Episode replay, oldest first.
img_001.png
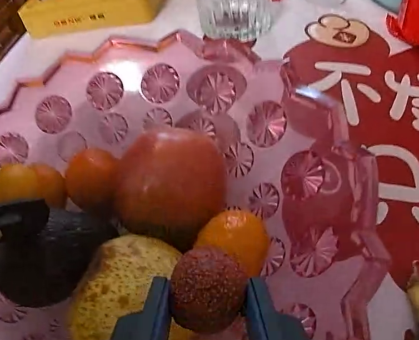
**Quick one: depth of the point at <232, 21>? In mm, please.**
Approx. 319 mm

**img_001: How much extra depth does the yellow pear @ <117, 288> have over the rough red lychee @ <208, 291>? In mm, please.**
Approx. 27 mm

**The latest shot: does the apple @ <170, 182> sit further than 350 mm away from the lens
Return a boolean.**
False

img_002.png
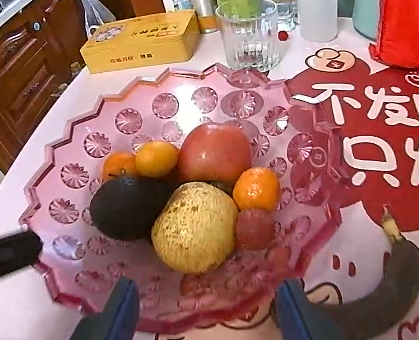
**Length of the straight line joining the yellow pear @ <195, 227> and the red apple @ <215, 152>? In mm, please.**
Approx. 75 mm

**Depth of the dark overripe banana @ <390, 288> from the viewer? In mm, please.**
Approx. 211 mm

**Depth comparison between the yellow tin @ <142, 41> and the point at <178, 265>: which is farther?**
The yellow tin @ <142, 41>

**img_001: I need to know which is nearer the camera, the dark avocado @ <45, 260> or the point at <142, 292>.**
The point at <142, 292>

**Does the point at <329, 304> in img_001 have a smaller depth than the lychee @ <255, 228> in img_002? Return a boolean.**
True

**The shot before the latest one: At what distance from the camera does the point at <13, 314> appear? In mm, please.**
Approx. 169 mm

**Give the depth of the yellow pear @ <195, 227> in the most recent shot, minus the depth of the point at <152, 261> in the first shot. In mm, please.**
87 mm

